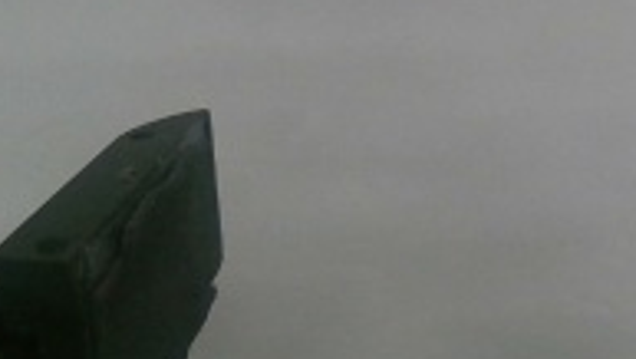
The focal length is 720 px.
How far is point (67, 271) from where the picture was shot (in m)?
0.07

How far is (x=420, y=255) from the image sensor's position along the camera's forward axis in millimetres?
133

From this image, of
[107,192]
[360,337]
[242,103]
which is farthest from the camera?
[242,103]

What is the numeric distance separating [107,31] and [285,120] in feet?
0.15

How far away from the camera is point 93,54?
0.515 feet

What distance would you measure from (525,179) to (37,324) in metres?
0.10

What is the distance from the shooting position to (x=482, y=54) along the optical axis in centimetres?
15.2

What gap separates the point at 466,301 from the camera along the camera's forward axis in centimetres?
12.9

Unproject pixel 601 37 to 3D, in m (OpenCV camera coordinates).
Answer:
(0.064, -0.032, 0.153)

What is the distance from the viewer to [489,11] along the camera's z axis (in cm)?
15.8

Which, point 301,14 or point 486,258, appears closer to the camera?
point 486,258

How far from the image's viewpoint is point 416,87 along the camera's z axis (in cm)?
14.9

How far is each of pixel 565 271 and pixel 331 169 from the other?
0.160ft

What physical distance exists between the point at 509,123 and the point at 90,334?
0.10 meters

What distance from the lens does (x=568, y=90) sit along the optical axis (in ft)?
0.48

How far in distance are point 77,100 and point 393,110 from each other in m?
0.06

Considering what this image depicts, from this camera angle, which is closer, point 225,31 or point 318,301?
point 318,301

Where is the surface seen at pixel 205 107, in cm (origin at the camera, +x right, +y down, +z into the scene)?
(-2.2, -1.5, 15.0)

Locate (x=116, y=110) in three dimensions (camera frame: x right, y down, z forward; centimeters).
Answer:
(-4.0, -1.4, 15.0)

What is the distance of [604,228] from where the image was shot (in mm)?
133

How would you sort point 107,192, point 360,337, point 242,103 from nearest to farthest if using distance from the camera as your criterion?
point 107,192, point 360,337, point 242,103

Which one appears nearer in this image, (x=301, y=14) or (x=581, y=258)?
(x=581, y=258)

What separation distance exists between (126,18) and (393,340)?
9.0 centimetres
